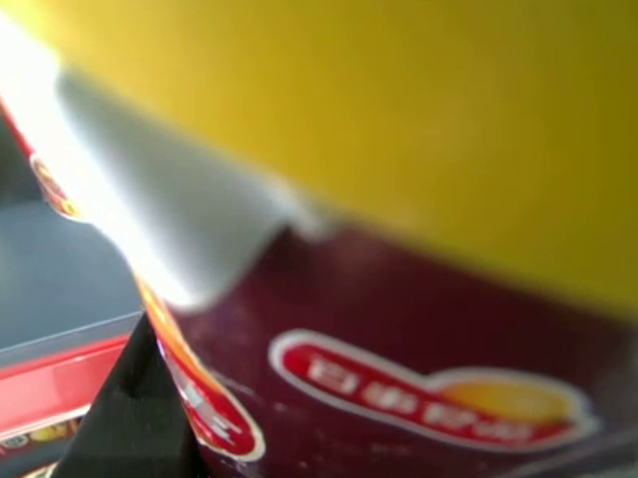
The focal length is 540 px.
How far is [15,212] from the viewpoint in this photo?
32.8 cm

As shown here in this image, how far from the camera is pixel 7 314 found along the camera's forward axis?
0.898ft

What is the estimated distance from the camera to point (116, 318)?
0.28 m

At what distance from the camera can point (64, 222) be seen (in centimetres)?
32.8

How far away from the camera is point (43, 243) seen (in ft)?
1.03

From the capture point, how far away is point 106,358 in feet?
0.90

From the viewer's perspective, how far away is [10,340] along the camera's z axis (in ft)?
0.86

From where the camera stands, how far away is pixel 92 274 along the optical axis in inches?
11.83
